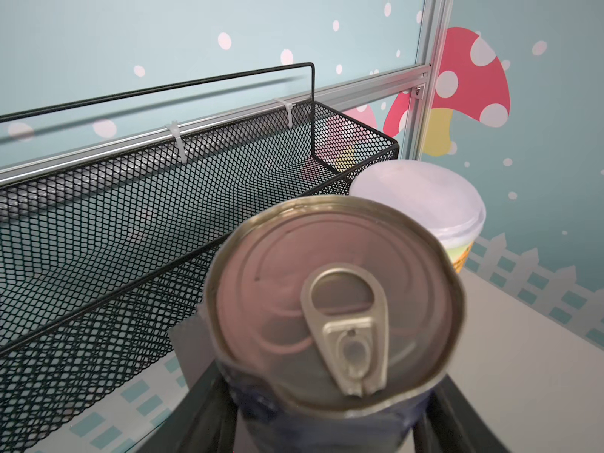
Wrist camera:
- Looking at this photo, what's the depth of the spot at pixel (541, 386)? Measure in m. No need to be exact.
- About 0.14 m.
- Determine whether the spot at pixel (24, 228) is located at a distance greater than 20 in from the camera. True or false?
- False.
